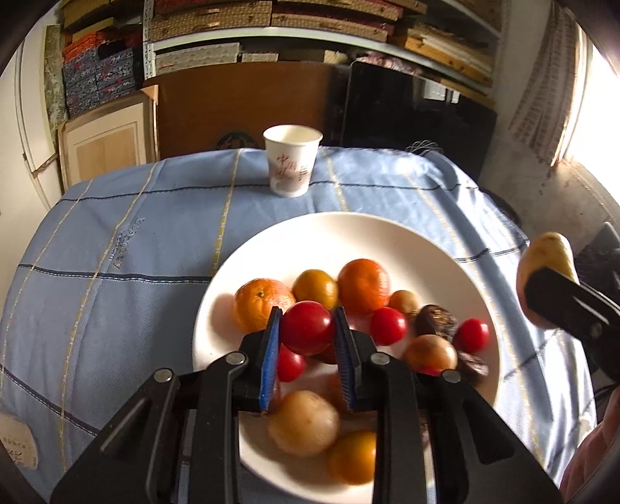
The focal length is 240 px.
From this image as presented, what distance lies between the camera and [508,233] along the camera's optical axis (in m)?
0.317

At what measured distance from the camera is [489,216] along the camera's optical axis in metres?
0.347

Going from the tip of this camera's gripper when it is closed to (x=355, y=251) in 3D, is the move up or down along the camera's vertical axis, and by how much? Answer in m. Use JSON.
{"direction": "up", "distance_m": 0.040}

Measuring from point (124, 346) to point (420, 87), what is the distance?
4.324 feet

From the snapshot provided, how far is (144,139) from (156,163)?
2.400 feet

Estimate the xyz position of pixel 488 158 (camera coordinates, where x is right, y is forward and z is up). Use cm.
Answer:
(117.4, 110.8, 62.5)

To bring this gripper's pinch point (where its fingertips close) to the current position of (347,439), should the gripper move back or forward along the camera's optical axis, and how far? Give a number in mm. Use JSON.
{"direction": "back", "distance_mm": 23}

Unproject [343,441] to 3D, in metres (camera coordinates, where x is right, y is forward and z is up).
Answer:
(0.022, 0.107, -0.108)

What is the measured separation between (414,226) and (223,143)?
1006 millimetres

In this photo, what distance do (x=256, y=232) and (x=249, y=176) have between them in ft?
0.418

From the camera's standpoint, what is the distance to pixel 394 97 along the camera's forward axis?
870 millimetres

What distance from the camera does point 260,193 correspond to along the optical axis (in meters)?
0.322

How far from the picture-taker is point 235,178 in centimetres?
34.1

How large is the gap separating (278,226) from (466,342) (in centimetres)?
20.1

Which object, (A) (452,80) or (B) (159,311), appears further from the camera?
(A) (452,80)

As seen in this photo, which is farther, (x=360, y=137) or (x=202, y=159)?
(x=360, y=137)

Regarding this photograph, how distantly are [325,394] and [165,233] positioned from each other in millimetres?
247

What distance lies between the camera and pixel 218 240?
0.833 feet

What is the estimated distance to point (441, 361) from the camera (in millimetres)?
134

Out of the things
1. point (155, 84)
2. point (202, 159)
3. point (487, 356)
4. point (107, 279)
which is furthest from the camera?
point (155, 84)

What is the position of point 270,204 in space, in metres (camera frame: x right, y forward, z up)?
(-0.047, 0.307, 0.067)

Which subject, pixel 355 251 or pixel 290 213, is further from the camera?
pixel 290 213

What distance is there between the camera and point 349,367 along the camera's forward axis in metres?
0.083

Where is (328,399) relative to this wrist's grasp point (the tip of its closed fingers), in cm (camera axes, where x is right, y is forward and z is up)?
(1.5, 0.8, -6.1)

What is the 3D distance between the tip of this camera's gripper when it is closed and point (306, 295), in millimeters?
46

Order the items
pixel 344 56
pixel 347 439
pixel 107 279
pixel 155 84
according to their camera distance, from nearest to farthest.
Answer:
1. pixel 347 439
2. pixel 107 279
3. pixel 155 84
4. pixel 344 56

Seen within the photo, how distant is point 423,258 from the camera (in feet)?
0.767
